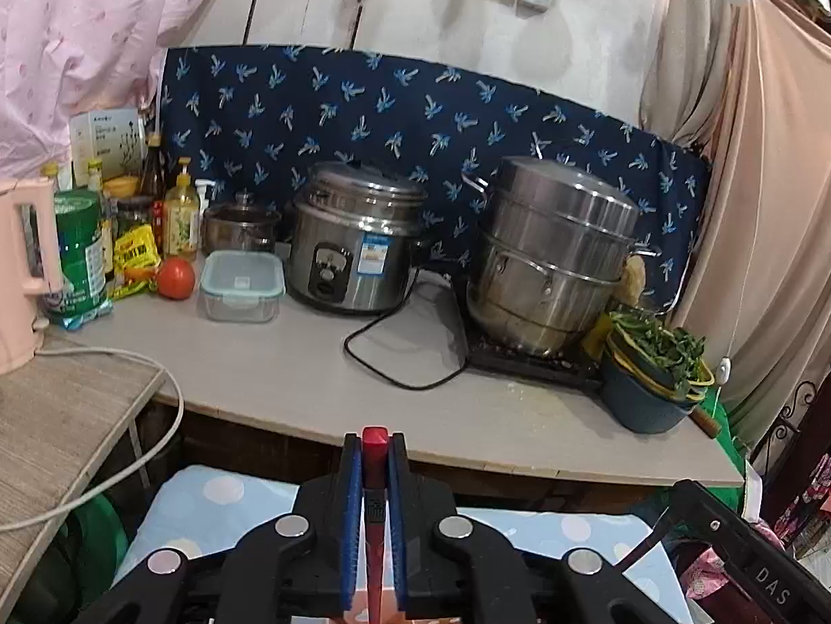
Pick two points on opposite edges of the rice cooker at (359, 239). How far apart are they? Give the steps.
Actual span ~ 22.7 cm
Edges: (294, 231), (416, 246)
Span in pixels = sqrt((416 - 294)**2 + (246 - 231)**2) = 123 px
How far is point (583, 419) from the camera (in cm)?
65.4
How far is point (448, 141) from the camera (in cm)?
87.3
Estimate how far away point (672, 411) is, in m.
0.590
